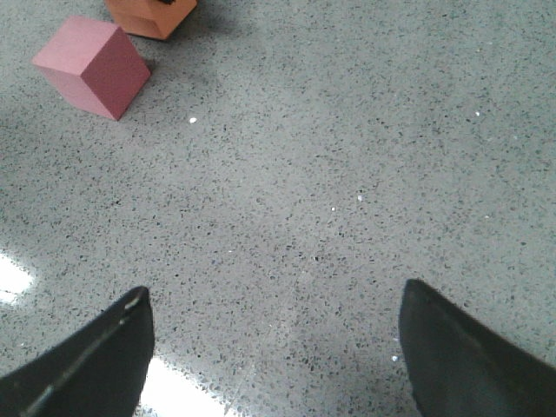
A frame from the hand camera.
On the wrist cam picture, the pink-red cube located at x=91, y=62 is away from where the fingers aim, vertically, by five centimetres up.
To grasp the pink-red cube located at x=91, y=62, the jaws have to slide left.
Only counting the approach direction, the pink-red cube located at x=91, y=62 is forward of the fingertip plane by twenty-seven centimetres.
